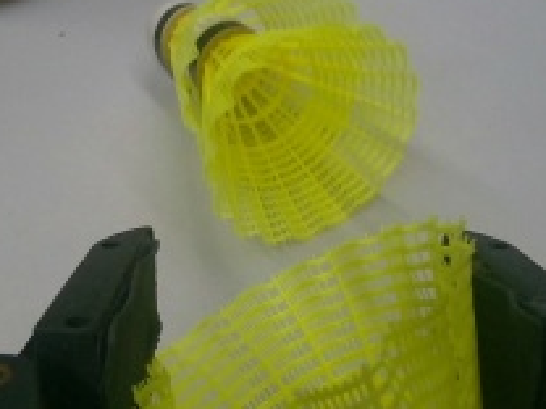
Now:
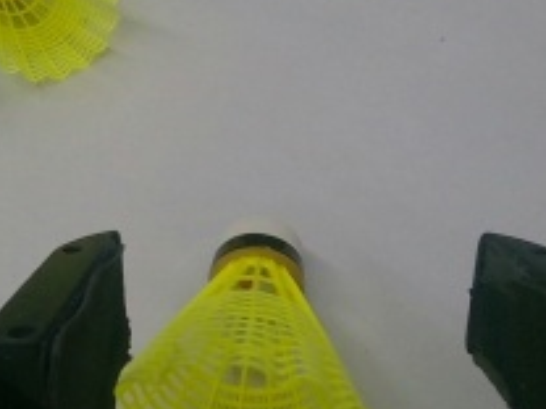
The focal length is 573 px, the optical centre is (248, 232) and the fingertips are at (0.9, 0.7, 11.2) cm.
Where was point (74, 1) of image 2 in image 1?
[334, 117]
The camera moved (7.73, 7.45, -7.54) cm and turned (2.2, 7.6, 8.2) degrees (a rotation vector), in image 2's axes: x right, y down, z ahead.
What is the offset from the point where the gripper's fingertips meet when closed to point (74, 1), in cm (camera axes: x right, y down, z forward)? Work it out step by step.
Same point in image 1: (334, 117)
Lens distortion: small
Corrected for the turn = (334, 117) rotated by (-2.2, -7.6, -8.2) degrees = (242, 135)
Shift in x = 242 - 74 = 168 px
Pixels from centre = 242 - 248 = -6 px
Depth = (focal length · move right - pixels from centre · move ahead) / shift = (573 · 7.73 - (-6) · (-7.54)) / 168 = (4429.29 - 45.24) / 168 = 4384.05 / 168 = 26.1 cm
Right of the camera = (x - centre x) · depth / focal length = (74 - 248) · 26.1 / 573 = -7.9 cm
Down from the camera = (y - centre y) · depth / focal length = (1 - 232) · 26.1 / 573 = -10.5 cm
From the fingertips = (right, down, depth) - fingertips = (-7.9, -10.5, 26.1) - (0.9, 0.7, 11.2) = (-8.8, -11.2, 14.9) cm
Would the fingertips close on that exact spot? no
